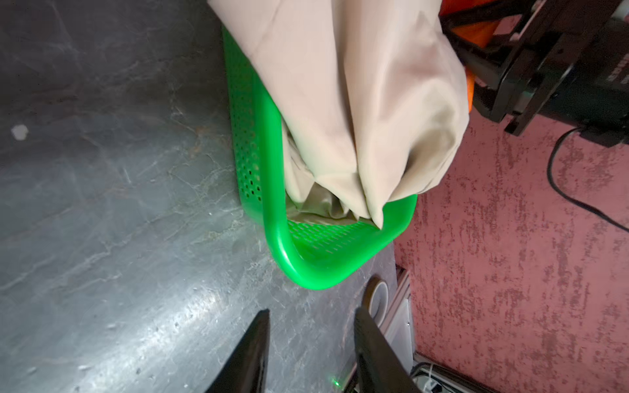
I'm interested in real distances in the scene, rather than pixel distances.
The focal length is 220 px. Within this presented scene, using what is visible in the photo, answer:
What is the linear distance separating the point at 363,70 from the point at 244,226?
0.543 ft

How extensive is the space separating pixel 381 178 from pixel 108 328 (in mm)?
225

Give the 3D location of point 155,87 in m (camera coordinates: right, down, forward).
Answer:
(-0.116, -0.074, 0.162)

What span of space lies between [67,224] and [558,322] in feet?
2.370

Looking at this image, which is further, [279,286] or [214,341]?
[279,286]

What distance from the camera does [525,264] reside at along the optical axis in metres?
0.427

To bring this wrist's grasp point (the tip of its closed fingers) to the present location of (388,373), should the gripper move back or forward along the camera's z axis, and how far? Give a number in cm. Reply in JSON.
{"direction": "back", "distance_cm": 3.2}

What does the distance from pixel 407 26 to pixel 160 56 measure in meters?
0.177

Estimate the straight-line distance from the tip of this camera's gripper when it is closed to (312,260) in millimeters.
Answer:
80

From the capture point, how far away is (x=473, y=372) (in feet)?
1.895

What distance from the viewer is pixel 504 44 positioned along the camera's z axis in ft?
0.564

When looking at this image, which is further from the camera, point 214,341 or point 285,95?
point 214,341

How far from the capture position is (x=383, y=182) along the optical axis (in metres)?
0.196

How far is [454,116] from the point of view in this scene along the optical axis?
171 millimetres

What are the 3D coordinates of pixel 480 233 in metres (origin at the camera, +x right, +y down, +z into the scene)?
(0.349, 0.077, 0.459)

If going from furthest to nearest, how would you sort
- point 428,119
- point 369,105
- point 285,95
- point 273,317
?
point 273,317 > point 428,119 > point 369,105 > point 285,95

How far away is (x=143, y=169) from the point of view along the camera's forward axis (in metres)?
0.159

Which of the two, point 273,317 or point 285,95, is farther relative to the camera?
point 273,317

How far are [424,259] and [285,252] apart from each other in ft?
1.730

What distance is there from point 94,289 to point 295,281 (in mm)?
130

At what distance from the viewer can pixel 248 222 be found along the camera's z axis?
22.5cm

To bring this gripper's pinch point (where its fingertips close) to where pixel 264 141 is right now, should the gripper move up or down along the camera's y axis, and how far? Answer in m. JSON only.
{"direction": "up", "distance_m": 0.080}

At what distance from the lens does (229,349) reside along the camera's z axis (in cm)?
21.5

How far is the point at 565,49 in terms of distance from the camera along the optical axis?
0.129 m

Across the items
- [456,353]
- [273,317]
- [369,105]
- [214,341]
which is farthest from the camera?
[456,353]

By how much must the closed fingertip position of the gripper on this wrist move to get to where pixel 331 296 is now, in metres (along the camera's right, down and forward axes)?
(0.029, 0.095, 0.244)

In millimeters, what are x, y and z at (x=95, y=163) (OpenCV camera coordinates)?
(-138, -19, 141)
